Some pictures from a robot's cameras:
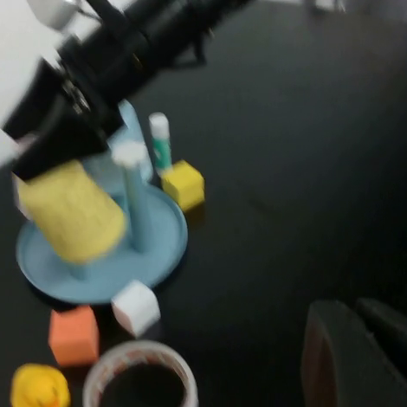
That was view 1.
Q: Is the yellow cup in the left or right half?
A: left
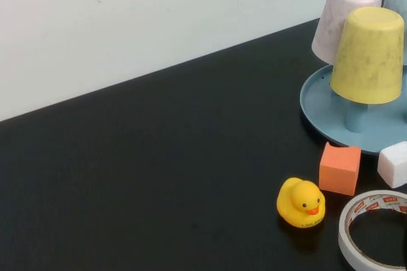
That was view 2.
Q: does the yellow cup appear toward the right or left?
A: right
